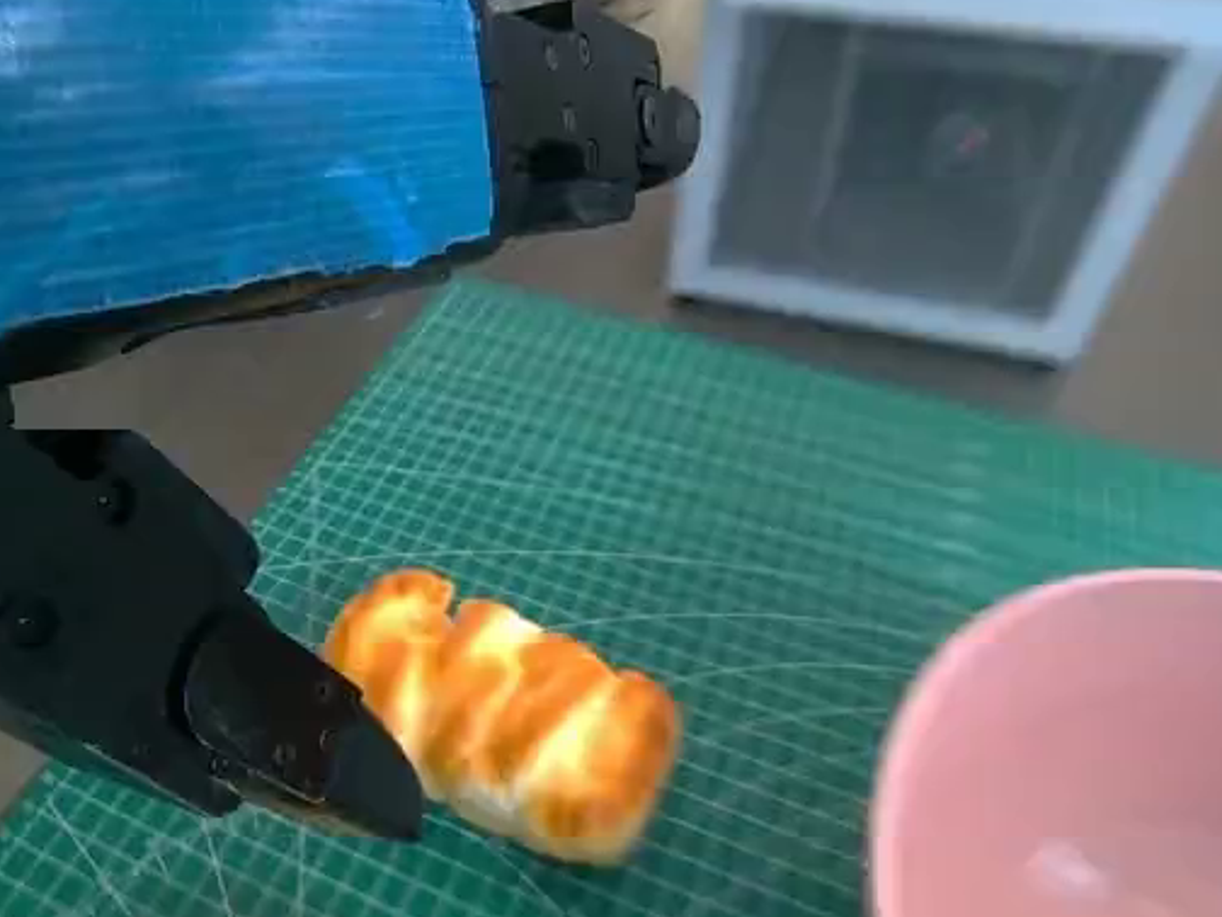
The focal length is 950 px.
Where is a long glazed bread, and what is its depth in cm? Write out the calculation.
Location: (505, 712)
Edges: (328, 634), (657, 799)
Apparent size = √((657 − 328)² + (799 − 634)²) = 368 px
Actual size ≈ 11.0 cm
Depth = focal length × actual size ÷ apparent size = 950 × 11.0 ÷ 368 = 28.4 cm
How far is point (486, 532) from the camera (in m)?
0.370
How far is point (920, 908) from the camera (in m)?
0.214
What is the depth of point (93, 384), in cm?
44.2
